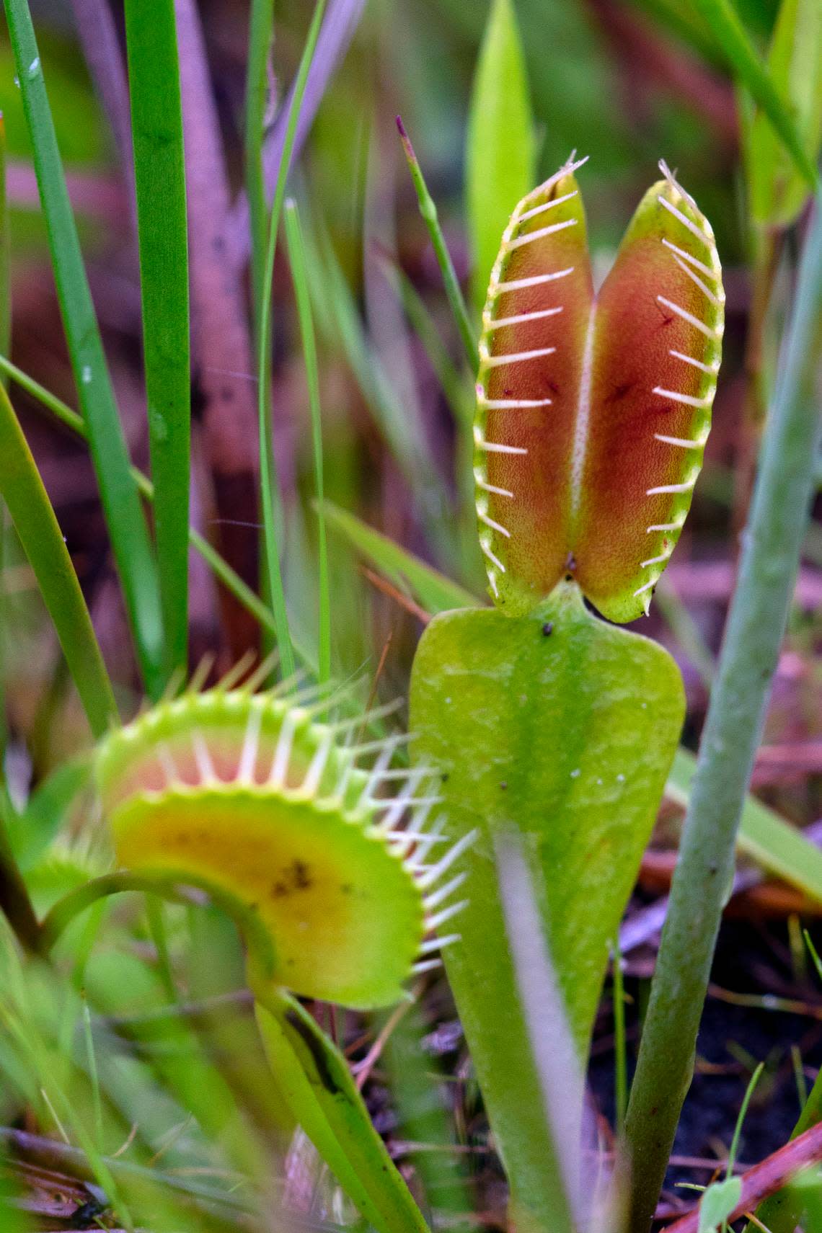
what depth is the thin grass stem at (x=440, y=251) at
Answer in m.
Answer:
0.110
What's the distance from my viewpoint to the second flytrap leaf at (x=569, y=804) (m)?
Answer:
0.106
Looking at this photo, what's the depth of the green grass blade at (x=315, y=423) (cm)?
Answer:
10.9
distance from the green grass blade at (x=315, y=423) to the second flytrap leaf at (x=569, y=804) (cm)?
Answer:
2.9
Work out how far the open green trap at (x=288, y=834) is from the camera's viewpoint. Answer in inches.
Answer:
3.5
